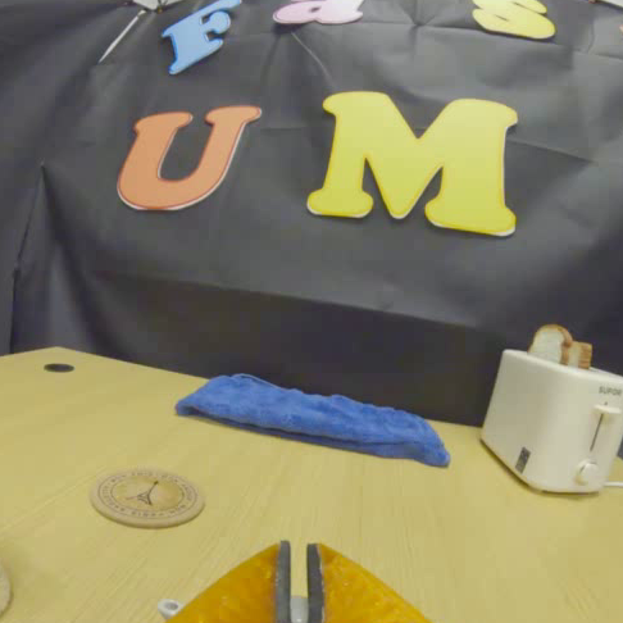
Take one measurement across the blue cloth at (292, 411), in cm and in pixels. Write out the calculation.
True span ≈ 35.3 cm
Edge pixels: (196, 390), (444, 446)
Span in the image = √((444 - 196)² + (446 - 390)²) = 254 px
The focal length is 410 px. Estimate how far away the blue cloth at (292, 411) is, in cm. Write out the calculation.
Depth = focal length · true span / span in the image = 410 · 35.3 / 254 = 57.0 cm
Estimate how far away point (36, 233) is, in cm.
75.6
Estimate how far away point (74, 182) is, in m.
0.751
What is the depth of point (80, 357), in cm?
75.8
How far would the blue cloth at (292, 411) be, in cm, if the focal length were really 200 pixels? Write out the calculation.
Depth = focal length · true span / span in the image = 200 · 35.3 / 254 = 27.8 cm
